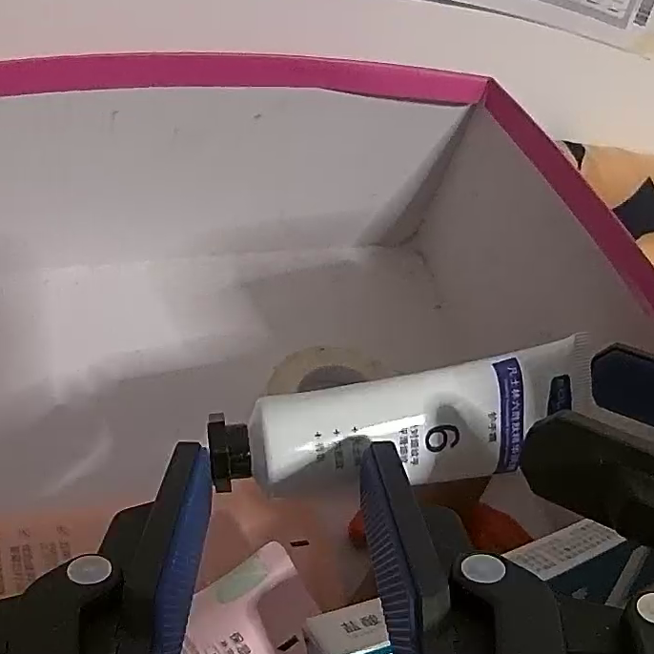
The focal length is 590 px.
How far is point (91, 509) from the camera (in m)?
0.17
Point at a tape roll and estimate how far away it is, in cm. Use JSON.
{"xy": [315, 367], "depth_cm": 23.7}
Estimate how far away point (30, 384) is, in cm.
21.4
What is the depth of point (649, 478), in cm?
8.8
